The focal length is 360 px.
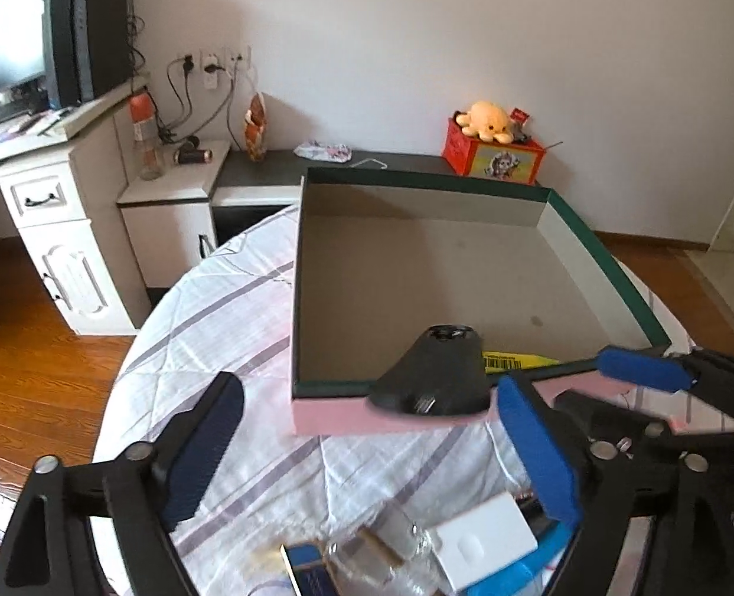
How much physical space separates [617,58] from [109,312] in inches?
86.78

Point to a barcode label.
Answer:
(516,364)

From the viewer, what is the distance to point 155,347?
23.3cm

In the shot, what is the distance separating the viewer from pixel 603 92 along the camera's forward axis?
116.6 centimetres

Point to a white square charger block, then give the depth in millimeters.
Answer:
[486,541], 148 millimeters

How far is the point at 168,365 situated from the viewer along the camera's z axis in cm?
22.4

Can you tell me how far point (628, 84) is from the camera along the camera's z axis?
1.13 meters

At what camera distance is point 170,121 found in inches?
40.64

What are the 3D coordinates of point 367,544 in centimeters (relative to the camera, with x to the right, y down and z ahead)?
(0.0, 12.6, 15.5)

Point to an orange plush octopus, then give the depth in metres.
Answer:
(489, 120), 1.057 metres

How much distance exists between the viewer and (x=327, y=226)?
13.71 inches

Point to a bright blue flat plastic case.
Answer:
[518,573]

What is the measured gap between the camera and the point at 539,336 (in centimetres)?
28.1

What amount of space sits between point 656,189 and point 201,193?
233.1 cm

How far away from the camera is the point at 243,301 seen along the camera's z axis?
0.28 meters

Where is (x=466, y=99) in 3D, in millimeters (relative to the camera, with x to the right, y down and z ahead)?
(374, -736, 1176)

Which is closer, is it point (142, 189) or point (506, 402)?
point (506, 402)

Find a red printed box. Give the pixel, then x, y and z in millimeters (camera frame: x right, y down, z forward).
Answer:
(495,157), at (445, -481, 1138)

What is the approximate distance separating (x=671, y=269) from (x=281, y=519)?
8.710 feet

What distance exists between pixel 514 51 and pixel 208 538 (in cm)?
150.9

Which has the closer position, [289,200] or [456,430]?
[456,430]

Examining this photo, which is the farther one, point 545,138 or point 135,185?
point 545,138

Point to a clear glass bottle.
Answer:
[382,553]
